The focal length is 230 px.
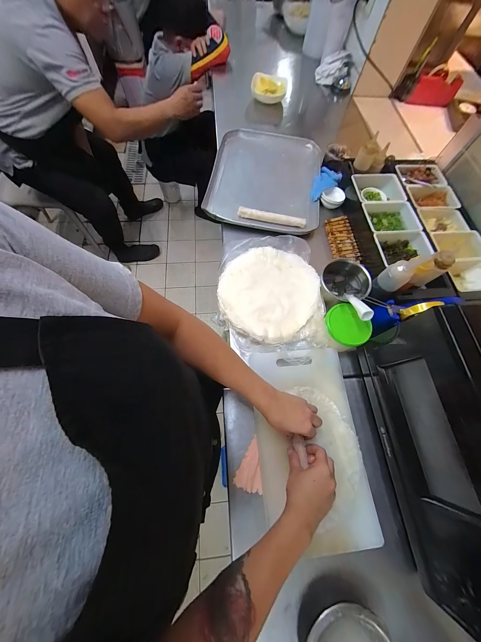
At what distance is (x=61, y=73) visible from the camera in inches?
29.74

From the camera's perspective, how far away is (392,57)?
86.3 centimetres

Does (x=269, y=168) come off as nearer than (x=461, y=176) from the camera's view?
No

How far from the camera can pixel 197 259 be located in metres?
1.606

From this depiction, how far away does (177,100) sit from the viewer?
2.894 ft

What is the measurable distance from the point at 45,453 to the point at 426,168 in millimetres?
1021

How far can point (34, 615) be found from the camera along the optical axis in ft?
0.379

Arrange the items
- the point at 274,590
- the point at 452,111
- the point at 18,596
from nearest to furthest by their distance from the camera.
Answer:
1. the point at 18,596
2. the point at 274,590
3. the point at 452,111

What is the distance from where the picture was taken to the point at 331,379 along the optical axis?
51.4 centimetres

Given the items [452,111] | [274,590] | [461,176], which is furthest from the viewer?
[452,111]

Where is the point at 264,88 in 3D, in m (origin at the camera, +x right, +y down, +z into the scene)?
(0.097, -0.931, 0.909)

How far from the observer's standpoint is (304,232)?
0.673m

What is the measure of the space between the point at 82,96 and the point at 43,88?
0.425 ft

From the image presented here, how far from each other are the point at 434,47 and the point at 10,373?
1.580m

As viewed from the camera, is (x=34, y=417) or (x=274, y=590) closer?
(x=34, y=417)

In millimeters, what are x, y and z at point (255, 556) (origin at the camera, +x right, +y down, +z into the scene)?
(20, 317, 305)

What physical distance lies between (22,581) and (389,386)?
59.3 cm

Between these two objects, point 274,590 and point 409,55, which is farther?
point 409,55

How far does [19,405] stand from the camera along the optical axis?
12.8cm

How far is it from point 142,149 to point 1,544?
1.737m

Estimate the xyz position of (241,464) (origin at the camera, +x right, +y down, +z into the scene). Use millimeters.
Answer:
(1, 290, 458)

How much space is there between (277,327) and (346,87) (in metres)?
1.141

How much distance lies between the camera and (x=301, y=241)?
0.626m
